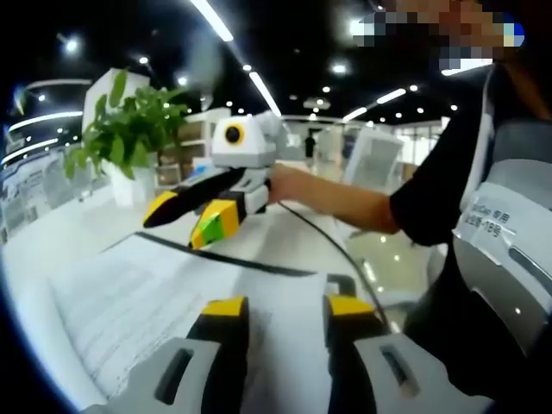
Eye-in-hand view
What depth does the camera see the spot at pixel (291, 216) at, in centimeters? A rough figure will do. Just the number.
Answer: 33
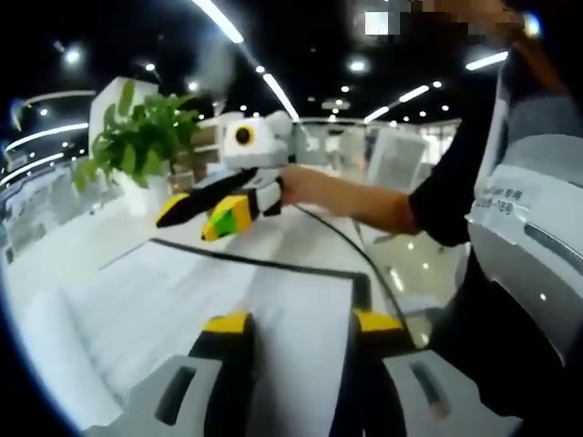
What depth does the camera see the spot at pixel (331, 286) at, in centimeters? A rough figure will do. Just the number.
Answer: 17
